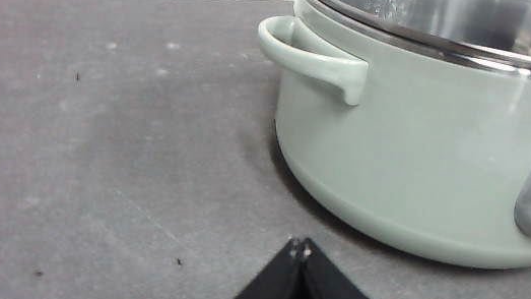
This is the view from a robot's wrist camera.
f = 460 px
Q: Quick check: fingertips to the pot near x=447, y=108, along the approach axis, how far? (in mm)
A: 98 millimeters from the fingertips.
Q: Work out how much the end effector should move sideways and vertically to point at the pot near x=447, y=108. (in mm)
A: Shift 70 millimeters to the right and 18 millimeters up.
